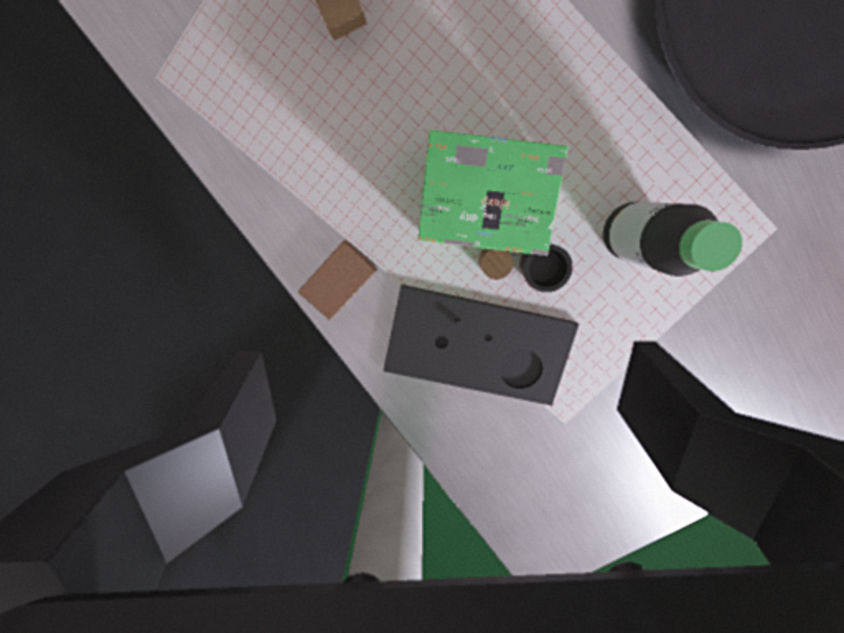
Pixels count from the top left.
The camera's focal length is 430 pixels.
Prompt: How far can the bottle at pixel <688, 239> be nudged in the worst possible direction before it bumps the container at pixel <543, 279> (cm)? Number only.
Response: 4

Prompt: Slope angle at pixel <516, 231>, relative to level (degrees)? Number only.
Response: 0

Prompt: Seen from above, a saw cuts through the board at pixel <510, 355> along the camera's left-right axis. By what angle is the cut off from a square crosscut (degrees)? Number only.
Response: 80

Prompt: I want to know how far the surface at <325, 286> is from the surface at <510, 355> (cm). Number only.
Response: 18

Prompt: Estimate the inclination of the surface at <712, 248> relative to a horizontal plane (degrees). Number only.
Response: 0

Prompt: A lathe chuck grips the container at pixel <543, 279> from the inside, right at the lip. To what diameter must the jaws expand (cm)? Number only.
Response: 3

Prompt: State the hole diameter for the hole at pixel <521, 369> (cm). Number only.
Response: 4

